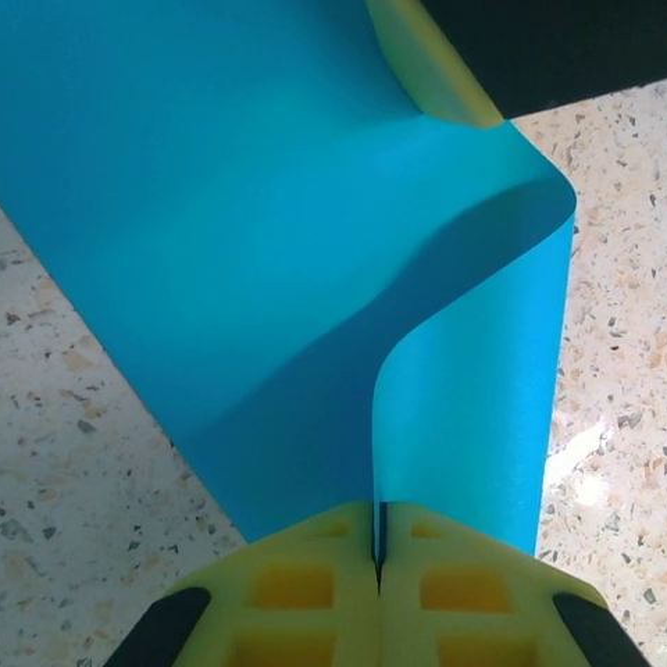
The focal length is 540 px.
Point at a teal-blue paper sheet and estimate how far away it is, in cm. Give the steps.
Pixel: (316, 270)
Opposite edges: (40, 258), (566, 280)
Span in pixels = √((566 - 40)² + (280 - 258)²) = 526 px
True span ≈ 10.0 cm
Distance from the camera = focal length · true span / span in pixels = 540 · 10.0 / 526 = 10.3 cm
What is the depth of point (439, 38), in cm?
7.6
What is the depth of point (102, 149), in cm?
9.6
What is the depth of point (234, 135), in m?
0.10
